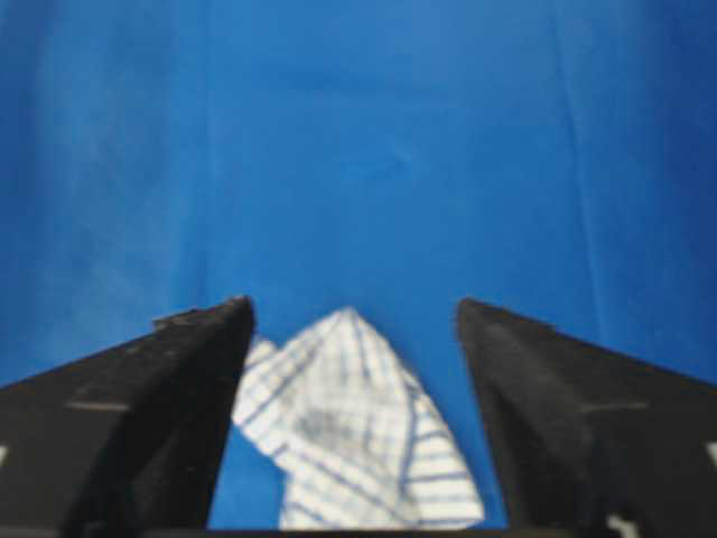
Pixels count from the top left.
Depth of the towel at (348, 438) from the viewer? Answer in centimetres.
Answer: 45.7 cm.
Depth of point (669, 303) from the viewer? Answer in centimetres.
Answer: 51.6 cm.
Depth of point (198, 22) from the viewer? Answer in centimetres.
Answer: 57.5 cm.
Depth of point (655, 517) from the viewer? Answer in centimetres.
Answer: 7.7 cm.
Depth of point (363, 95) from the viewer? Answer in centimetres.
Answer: 56.0 cm.
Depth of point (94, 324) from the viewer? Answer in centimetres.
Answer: 49.3 cm.
